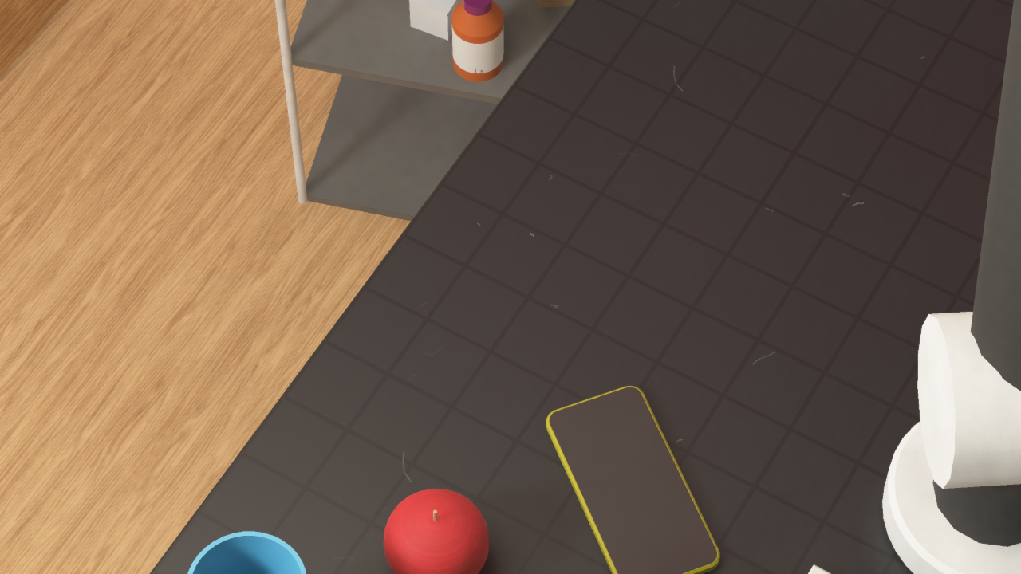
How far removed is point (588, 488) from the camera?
67.15 inches

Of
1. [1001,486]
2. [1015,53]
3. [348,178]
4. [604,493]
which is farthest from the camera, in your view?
[348,178]

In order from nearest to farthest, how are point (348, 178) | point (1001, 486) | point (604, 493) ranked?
point (1001, 486) → point (604, 493) → point (348, 178)

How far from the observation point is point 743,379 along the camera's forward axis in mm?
1761

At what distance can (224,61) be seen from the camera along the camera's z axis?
3.05m

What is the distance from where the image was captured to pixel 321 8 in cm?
275.2

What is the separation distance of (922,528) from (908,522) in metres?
0.01

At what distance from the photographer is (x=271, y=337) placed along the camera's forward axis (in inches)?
111.90

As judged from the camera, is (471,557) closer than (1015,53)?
No

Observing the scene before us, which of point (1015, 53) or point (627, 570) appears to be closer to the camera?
point (1015, 53)

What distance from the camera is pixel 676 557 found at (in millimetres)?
1678

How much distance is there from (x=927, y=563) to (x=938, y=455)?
4.42 inches

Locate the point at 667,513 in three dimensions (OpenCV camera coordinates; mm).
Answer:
(105, 151, 1696)

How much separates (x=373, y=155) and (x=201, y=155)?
0.20 m

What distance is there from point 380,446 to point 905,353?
37.1 centimetres

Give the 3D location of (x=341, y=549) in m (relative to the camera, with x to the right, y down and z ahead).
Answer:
(-0.112, 0.175, 1.689)

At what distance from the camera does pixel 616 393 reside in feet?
5.73

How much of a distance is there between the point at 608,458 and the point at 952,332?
0.28 metres

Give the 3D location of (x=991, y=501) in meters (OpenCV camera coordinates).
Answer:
(0.304, 0.135, 1.607)

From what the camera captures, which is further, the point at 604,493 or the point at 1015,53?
the point at 604,493

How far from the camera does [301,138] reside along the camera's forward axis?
9.809ft

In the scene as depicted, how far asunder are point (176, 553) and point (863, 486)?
1.517ft

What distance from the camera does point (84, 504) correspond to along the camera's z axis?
8.953ft
